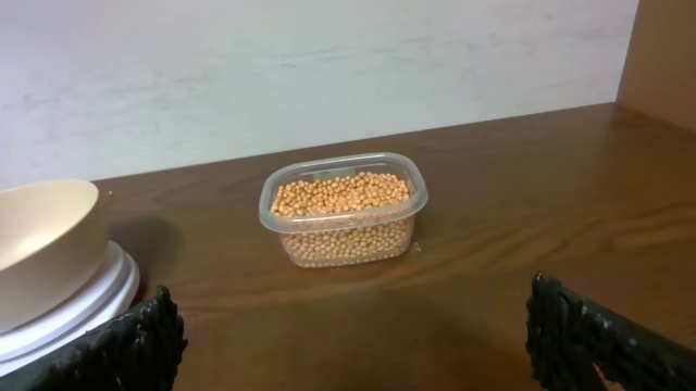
If the bowl at pixel (54, 240) were slid sideways to the nearer side edge of the photo, which edge would it reach, left or right?
Left

Sharing only one half of the picture, left or right, which half would mostly leave out the scale at pixel (102, 299)?
Right

Where would the bowl at pixel (54, 240) land, top or bottom, once the image is given a quarter-turn clockwise?
Top

